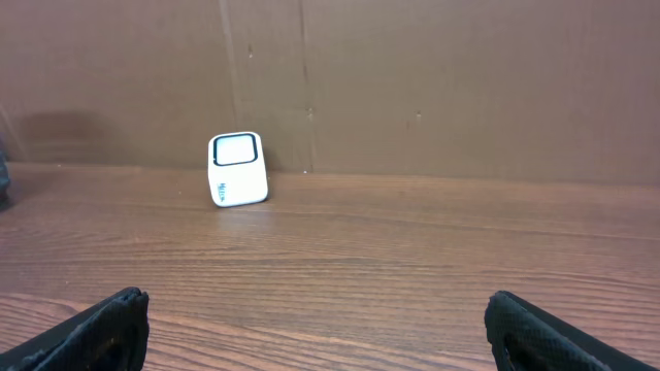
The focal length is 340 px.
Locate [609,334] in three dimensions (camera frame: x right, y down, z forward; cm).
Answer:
(25.2, 13.4, 29.5)

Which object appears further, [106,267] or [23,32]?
[23,32]

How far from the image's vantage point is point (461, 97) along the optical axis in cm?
55.1

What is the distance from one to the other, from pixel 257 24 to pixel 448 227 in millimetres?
454

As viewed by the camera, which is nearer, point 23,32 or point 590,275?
point 590,275

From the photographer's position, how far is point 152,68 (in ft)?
2.13

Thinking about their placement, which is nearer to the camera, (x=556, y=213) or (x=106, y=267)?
(x=106, y=267)

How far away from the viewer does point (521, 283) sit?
0.35 m

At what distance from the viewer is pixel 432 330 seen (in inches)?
12.16

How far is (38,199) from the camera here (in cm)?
61.2

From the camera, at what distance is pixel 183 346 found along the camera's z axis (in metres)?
0.30

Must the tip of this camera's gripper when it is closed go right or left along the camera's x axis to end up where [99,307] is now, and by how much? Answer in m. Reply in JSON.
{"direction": "left", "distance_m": 0.053}

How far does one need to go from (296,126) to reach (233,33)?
0.640 feet

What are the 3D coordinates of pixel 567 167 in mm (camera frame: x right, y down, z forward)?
(406, -28, 560)

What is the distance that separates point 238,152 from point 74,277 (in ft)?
0.92

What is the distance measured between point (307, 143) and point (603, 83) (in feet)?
1.58

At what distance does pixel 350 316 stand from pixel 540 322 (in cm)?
27.4

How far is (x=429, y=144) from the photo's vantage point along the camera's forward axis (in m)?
0.59

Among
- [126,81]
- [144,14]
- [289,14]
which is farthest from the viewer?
[126,81]

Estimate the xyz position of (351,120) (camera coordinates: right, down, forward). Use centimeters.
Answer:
(4.4, -11.6, 60.6)

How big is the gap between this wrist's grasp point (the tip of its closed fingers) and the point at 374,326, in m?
0.25

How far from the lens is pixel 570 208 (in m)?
0.49

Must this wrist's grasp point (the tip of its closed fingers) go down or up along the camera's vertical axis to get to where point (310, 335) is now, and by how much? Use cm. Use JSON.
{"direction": "down", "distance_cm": 10.6}

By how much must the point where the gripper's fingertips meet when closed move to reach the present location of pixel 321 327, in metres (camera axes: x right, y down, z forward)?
(-0.005, 0.102, 0.224)

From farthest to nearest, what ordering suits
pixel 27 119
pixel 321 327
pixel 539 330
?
pixel 27 119 > pixel 321 327 > pixel 539 330

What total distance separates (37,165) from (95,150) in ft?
0.50

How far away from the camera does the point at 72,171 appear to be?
733 millimetres
